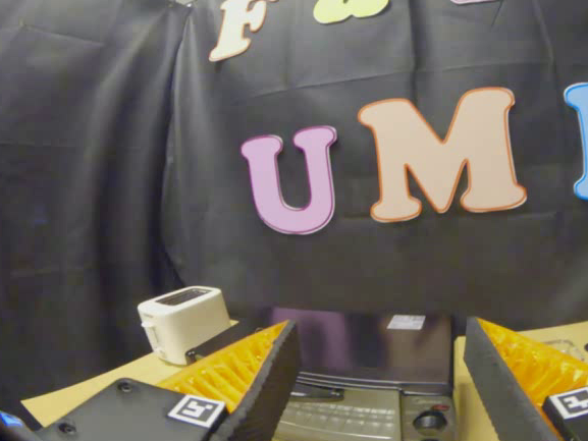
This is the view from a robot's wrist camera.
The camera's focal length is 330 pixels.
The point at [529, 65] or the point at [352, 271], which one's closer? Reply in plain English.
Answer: The closer one is the point at [529, 65].
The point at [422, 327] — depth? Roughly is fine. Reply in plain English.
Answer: That's 16 in.
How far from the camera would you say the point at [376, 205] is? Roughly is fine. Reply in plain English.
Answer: About 29 in from the camera.
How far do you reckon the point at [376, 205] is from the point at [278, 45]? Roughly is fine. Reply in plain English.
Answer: About 23 in.
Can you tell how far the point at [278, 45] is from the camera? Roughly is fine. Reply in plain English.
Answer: Maybe 33 in.
